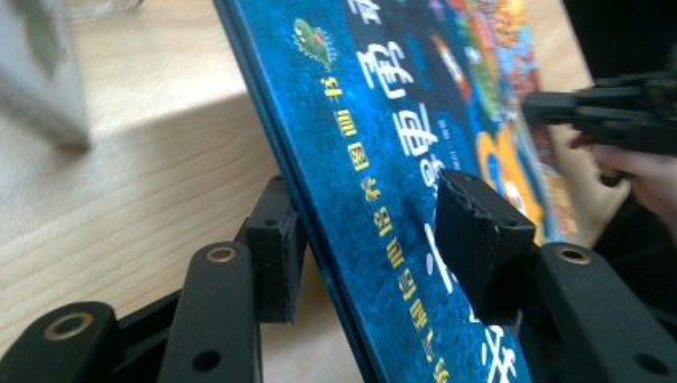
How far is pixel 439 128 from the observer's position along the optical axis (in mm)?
167

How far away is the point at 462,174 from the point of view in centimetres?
10.3

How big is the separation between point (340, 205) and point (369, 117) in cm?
3.7

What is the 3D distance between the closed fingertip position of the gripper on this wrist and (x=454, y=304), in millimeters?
50

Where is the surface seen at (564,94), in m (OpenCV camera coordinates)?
(0.201, -0.086, 0.306)

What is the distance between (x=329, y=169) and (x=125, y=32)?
0.154 metres

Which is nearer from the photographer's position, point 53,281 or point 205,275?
point 205,275

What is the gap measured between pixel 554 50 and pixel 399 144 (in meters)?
0.419

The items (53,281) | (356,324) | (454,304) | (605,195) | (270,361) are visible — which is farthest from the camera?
(605,195)

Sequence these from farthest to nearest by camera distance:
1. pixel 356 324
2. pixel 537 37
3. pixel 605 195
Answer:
pixel 605 195, pixel 537 37, pixel 356 324

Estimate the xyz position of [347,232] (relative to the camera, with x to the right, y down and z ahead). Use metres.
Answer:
(0.002, 0.010, 0.087)

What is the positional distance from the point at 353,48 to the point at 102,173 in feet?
0.418

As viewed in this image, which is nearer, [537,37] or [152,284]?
[152,284]

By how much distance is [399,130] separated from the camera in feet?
0.423

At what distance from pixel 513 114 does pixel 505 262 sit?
245 millimetres

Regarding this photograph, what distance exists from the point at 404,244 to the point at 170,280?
0.122 metres

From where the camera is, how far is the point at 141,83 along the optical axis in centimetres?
17.3

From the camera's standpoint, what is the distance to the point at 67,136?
14.1 cm

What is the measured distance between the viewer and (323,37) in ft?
0.334

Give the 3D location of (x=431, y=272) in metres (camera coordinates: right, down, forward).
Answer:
(0.031, 0.026, 0.114)

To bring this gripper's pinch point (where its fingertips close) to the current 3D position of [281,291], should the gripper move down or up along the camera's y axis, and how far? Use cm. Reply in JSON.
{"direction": "down", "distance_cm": 2.0}

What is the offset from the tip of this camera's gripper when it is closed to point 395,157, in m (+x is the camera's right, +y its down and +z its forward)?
(0.009, -0.014, 0.006)

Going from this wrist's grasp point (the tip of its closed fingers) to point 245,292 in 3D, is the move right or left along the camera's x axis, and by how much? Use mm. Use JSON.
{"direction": "left", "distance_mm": 26}

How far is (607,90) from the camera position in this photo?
0.298 metres

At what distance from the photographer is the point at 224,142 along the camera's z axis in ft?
0.626

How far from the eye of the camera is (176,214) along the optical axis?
0.567 ft

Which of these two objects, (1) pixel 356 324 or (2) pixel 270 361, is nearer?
(1) pixel 356 324
